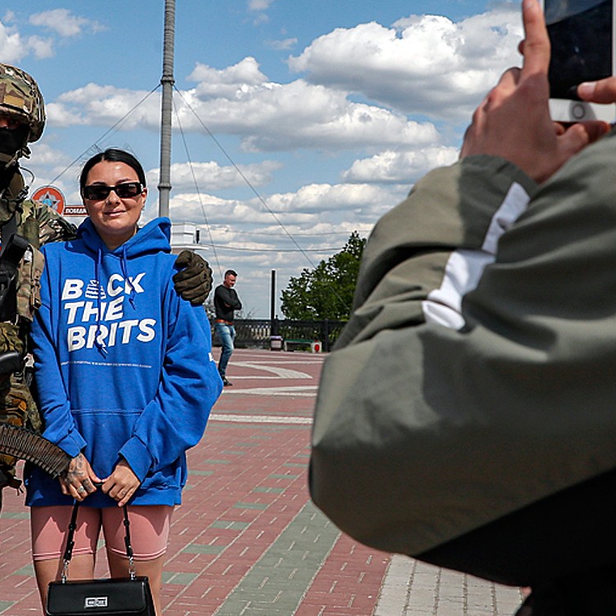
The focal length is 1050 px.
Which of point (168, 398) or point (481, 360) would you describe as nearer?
point (481, 360)

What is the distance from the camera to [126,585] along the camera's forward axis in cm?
354

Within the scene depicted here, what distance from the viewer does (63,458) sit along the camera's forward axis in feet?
11.6

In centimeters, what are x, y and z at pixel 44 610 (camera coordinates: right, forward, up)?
(-87, 348, -99)

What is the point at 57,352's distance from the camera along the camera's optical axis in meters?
3.77

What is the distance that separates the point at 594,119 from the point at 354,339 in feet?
1.35

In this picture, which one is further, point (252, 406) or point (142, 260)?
point (252, 406)

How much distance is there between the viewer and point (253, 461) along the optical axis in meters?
10.6

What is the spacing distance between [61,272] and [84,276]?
0.09 metres

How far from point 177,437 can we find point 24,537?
4.02 m

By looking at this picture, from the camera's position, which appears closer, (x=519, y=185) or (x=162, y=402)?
(x=519, y=185)

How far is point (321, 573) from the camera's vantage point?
6.51 m

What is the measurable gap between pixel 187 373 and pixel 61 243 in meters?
0.68

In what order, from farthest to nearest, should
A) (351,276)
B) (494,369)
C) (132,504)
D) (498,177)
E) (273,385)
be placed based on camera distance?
(351,276), (273,385), (132,504), (498,177), (494,369)

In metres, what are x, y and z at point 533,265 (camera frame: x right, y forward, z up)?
(0.20, 0.95, 0.04)

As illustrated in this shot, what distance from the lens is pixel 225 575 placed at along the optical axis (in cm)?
639

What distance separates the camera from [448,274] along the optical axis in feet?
3.58

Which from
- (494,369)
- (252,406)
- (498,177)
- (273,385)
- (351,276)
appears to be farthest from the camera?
(351,276)

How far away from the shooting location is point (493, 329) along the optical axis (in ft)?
3.21

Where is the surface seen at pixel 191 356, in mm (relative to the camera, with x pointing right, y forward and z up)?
(-425, 3813, -175)

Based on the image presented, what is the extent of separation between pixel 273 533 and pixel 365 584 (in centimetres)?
137

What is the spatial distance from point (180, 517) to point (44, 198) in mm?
9973

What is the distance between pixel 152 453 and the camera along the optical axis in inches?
144
